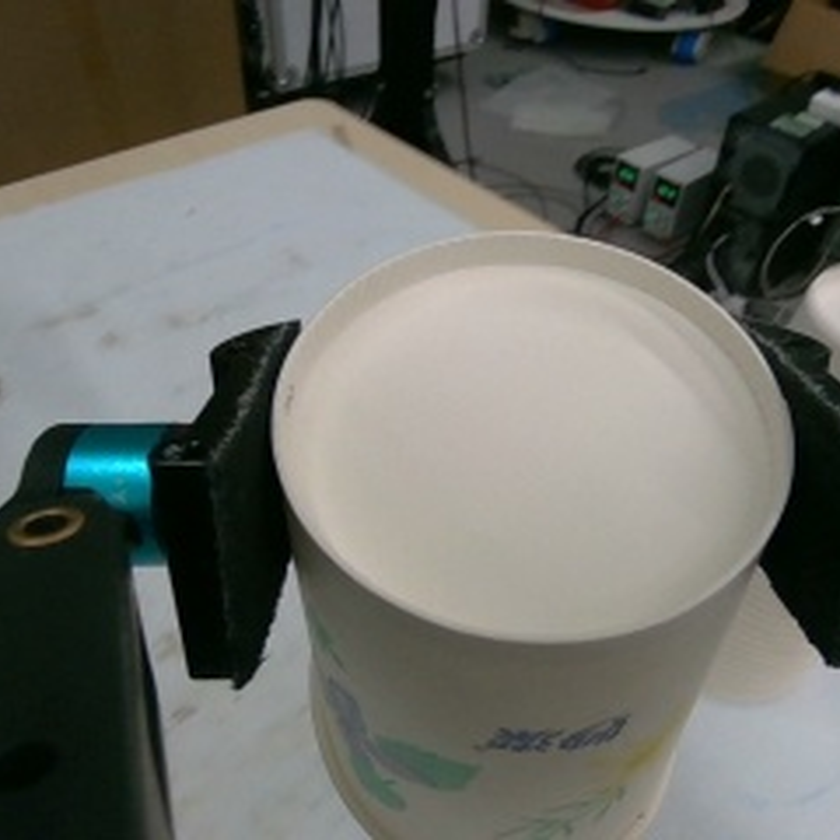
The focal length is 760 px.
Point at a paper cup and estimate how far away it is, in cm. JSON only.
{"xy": [530, 432], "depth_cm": 8.8}
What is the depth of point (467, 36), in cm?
249.7
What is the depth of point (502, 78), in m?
2.506
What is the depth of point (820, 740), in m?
0.302
